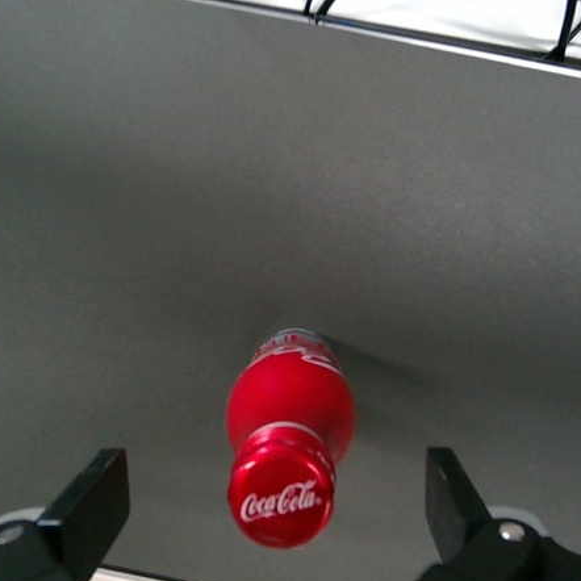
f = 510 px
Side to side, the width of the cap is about 2.8 cm.
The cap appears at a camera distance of 13.9 cm.
